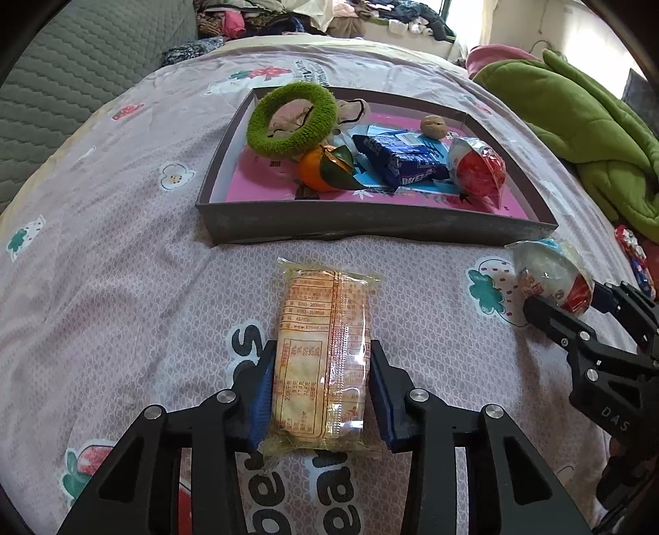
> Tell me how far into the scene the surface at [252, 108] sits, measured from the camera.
Looks like 9.5 inches.
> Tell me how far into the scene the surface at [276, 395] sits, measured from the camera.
Looks like 3.6 inches.
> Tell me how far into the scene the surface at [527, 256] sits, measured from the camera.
Looks like 4.8 inches.
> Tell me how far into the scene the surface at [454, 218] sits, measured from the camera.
Looks like 6.0 inches.
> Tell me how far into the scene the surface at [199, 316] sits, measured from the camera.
Looks like 4.9 inches.
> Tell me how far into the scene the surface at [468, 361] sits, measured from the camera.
Looks like 4.6 inches.
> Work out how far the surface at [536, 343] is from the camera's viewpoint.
4.9 inches from the camera.
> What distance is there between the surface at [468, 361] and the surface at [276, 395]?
Close to 3.9 inches.
